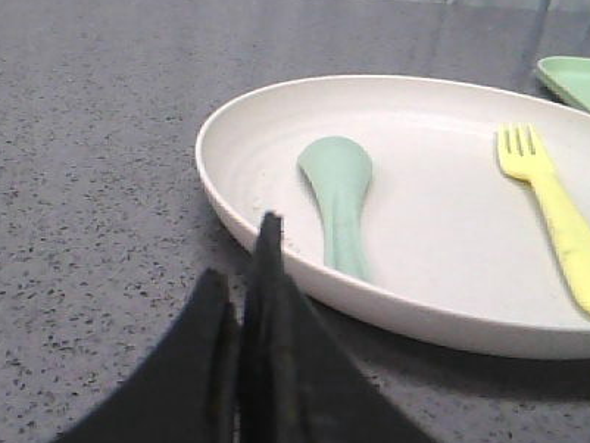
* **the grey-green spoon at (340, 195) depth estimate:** 32.0 cm
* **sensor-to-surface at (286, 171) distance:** 35.3 cm
